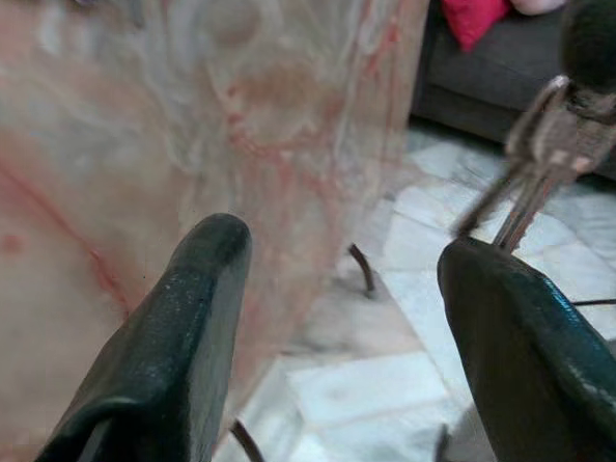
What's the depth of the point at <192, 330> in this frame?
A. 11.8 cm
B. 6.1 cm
B.
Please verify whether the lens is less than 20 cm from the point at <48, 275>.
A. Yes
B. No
B.
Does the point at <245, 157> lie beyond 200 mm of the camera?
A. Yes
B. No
A.
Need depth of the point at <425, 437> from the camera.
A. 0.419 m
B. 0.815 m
B.
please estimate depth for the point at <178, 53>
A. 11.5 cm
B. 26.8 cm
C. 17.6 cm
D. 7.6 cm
B.
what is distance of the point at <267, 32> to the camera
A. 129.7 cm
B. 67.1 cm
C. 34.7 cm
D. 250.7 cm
C.
